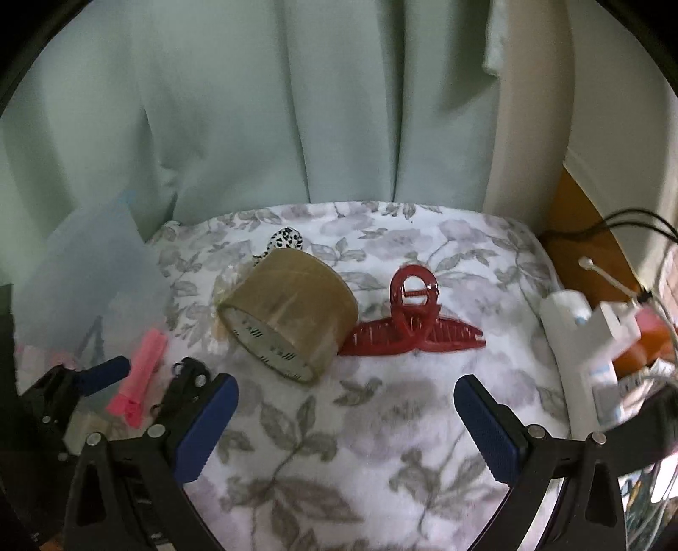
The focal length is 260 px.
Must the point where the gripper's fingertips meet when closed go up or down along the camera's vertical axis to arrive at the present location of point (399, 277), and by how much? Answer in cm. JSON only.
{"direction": "up", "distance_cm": 5.0}

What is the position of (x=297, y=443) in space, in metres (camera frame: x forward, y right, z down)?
(0.158, -0.032, 0.100)

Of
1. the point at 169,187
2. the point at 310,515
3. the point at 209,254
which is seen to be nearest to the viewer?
the point at 310,515

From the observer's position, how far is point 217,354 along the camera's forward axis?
0.710 ft

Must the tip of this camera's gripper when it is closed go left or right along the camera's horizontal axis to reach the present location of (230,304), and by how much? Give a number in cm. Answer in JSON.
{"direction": "left", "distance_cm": 6.9}

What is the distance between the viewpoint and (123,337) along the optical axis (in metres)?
0.202

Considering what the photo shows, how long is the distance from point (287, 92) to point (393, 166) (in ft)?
0.541

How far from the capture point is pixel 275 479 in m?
0.140

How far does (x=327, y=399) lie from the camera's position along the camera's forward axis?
178 mm

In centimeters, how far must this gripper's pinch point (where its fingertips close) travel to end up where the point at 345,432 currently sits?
6.3

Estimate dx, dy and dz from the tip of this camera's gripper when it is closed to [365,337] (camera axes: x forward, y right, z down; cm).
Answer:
(7.1, 1.6, -0.6)

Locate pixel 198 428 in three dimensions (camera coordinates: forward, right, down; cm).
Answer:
(7.0, -4.9, 4.4)

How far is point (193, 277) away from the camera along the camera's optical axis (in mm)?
302

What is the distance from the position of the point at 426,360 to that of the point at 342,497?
117 mm

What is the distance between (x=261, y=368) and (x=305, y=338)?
85 mm

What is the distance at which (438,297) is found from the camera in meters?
0.227

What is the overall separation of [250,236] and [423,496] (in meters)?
0.353

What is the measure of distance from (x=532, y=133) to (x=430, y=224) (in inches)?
7.33

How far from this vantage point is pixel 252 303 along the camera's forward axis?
140 millimetres

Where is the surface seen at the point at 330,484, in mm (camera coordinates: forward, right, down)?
(136, -8, 120)

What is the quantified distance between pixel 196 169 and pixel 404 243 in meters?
0.325

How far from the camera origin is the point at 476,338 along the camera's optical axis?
190 millimetres

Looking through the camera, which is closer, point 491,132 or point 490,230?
point 491,132

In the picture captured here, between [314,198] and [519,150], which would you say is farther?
[314,198]

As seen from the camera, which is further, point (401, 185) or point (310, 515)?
point (401, 185)

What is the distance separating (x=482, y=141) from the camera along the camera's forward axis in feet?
0.784

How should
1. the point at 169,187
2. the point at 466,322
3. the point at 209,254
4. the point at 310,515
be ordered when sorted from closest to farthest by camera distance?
the point at 310,515
the point at 466,322
the point at 209,254
the point at 169,187
